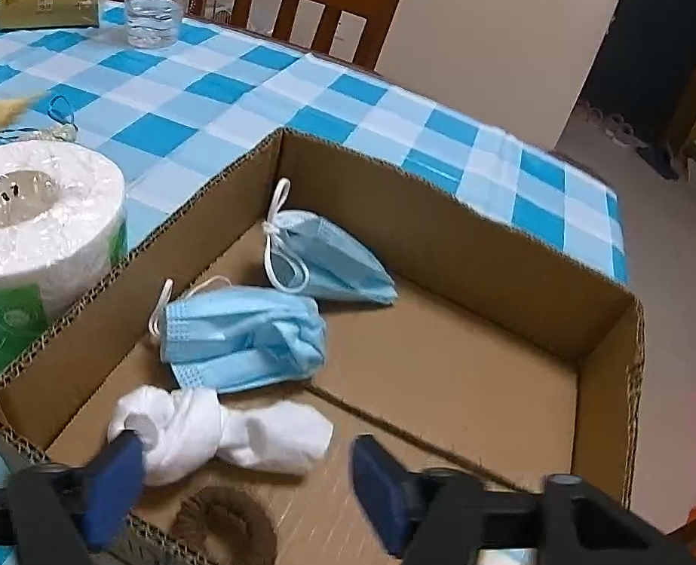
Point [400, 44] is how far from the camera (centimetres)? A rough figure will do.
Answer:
199 cm
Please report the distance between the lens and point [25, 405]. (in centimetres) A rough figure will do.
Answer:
19 cm
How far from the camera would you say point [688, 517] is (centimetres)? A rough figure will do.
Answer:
122 cm
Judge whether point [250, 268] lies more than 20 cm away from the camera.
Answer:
Yes
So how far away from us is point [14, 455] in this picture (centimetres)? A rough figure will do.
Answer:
17 cm
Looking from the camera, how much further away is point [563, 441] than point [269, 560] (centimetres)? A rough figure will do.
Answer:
9 cm
